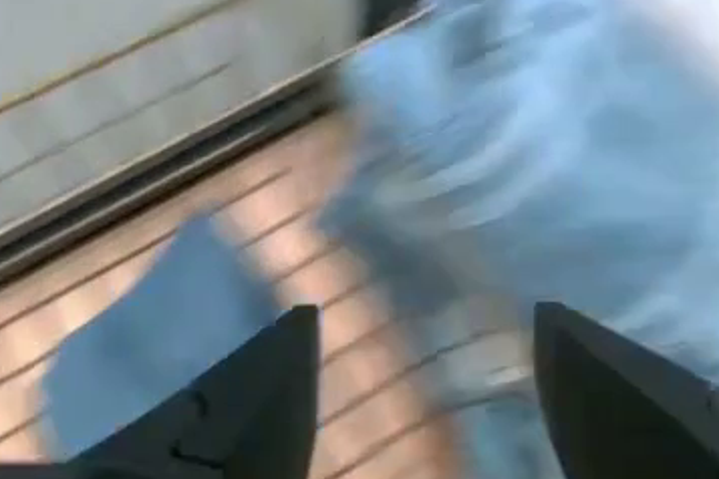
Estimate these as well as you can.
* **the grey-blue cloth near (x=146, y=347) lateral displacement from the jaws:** left by 107 millimetres
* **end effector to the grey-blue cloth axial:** 156 millimetres
